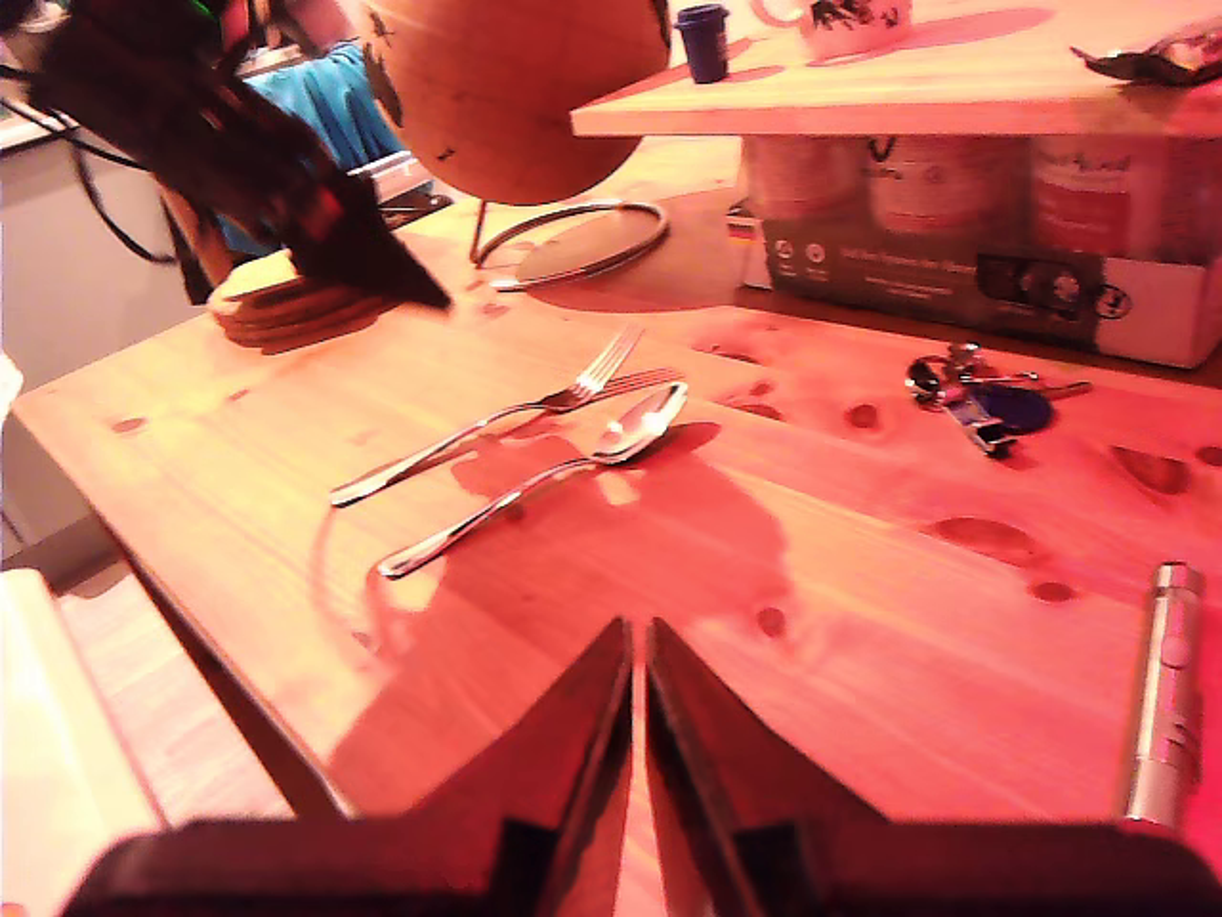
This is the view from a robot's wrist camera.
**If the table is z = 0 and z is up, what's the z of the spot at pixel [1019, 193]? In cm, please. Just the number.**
7.9

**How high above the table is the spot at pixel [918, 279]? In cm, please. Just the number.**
2.7

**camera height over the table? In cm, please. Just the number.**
24.9

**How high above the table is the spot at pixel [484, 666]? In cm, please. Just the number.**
0.0

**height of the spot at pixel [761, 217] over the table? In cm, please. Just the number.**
5.5

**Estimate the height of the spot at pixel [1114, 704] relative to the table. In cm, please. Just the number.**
0.0

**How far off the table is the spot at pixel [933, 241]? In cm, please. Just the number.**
5.2

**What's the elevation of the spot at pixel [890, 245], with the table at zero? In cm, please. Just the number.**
4.6

